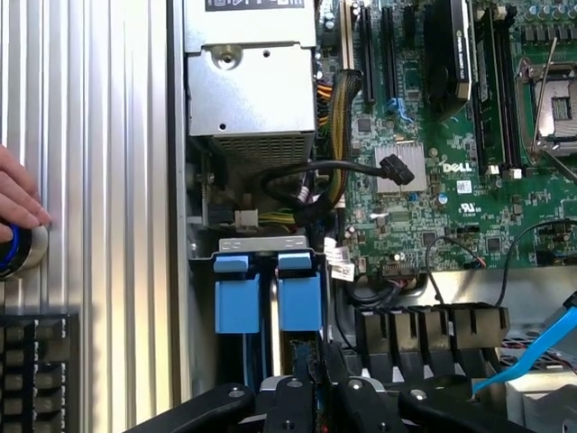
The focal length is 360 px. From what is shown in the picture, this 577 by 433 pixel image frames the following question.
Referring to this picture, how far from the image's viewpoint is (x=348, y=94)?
244 millimetres

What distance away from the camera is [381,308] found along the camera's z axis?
0.269 meters

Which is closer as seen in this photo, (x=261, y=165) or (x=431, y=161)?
(x=261, y=165)

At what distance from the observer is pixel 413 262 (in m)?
0.318

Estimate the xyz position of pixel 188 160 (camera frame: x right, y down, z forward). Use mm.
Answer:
(-50, -30, 178)

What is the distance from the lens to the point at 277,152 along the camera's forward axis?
0.691 feet

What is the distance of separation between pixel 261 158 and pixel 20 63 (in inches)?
12.30

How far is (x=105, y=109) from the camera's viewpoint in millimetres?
353

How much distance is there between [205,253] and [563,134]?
0.342m

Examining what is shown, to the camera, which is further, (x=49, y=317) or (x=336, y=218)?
(x=49, y=317)

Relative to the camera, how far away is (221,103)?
17.7 centimetres

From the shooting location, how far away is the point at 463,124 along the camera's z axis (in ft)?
1.078

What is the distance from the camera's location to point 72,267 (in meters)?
0.340

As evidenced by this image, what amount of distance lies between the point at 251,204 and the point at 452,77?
188 millimetres

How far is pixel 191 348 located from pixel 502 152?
28.3 centimetres

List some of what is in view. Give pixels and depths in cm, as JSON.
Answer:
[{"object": "disk", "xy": [299, 298], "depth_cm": 17.9}]

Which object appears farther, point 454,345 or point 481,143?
point 481,143

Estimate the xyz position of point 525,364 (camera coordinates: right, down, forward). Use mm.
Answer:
(130, 79, 192)
